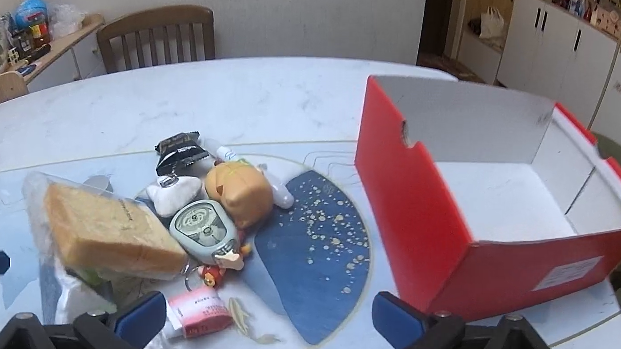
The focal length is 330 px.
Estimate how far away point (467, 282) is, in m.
0.168
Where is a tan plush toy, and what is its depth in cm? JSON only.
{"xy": [240, 189], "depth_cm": 26.6}
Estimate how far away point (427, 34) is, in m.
2.473
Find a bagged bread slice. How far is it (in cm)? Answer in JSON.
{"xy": [109, 229], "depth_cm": 20.5}
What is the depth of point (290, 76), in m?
0.525
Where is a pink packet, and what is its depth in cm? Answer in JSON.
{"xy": [200, 311], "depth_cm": 21.2}
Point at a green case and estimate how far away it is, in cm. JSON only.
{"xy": [205, 231], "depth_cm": 25.8}
